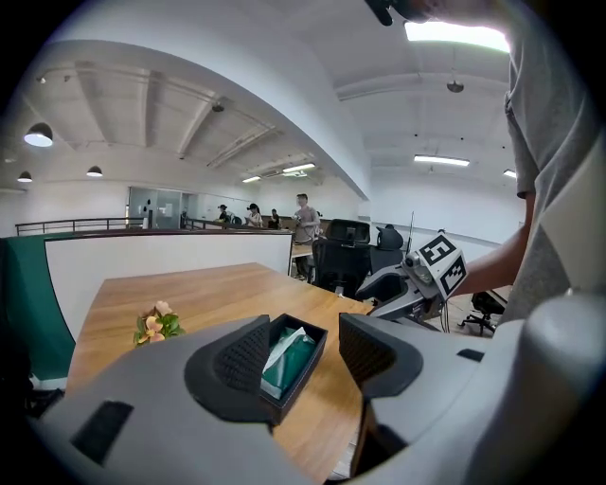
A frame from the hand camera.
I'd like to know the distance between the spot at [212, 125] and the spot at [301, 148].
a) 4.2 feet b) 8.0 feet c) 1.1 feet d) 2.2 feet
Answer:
b
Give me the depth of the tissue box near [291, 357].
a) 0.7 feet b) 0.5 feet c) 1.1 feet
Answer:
a
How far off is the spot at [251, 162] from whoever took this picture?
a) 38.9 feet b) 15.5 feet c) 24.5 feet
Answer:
b
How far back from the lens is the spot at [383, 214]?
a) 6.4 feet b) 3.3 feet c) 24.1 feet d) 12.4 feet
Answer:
d
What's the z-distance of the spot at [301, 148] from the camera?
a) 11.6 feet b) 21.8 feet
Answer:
a
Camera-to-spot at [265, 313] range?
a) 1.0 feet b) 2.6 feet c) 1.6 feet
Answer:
c
